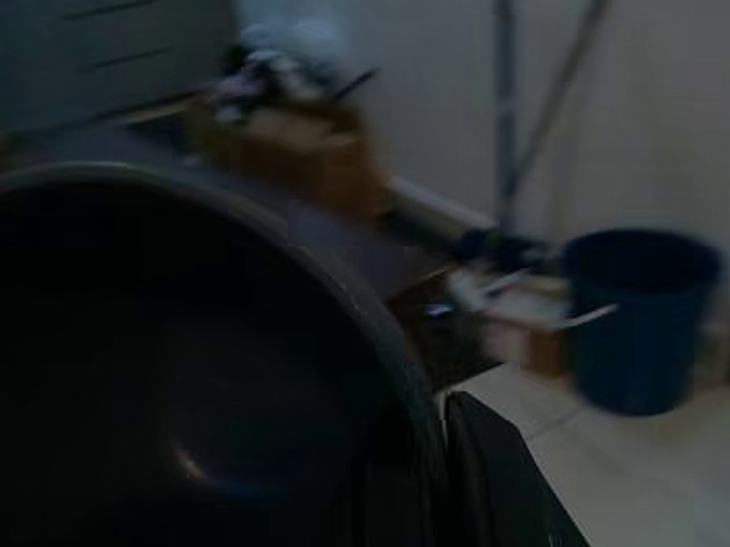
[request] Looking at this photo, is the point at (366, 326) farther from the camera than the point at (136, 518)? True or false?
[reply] false
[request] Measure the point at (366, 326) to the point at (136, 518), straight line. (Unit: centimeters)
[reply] 6.9 cm
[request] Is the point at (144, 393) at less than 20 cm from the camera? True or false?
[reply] true
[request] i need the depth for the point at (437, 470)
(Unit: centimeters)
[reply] 7.9 cm
